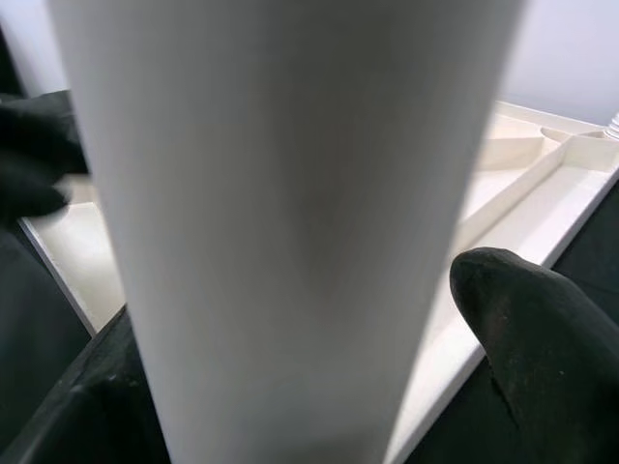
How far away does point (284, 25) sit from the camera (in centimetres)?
4.2

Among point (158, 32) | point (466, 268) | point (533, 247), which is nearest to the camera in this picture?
point (158, 32)

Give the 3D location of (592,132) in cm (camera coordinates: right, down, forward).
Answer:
(26.9, -9.0, 37.4)

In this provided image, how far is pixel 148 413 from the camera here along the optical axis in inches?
2.42

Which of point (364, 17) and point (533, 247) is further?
point (533, 247)

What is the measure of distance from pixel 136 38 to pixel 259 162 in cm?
1.8

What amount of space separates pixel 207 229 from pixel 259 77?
2.0 centimetres

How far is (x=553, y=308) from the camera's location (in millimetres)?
66

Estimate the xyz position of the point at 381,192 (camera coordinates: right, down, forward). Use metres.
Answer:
(0.009, -0.005, 0.052)

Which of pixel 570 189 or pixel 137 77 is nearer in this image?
pixel 137 77

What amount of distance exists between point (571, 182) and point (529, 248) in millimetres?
130

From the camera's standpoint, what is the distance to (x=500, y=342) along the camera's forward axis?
3.00 inches

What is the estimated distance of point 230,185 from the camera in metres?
0.049

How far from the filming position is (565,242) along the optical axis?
0.879 feet

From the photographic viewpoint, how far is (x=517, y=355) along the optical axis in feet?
0.231

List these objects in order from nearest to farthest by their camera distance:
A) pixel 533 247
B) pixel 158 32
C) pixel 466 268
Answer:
pixel 158 32 < pixel 466 268 < pixel 533 247

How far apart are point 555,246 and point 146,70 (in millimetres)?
282

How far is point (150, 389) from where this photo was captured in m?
0.062

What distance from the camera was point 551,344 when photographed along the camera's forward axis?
6.4 centimetres

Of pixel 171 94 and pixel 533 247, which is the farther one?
pixel 533 247

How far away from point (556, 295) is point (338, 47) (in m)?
0.056

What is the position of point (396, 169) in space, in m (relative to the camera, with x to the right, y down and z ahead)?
(0.011, -0.008, 0.052)
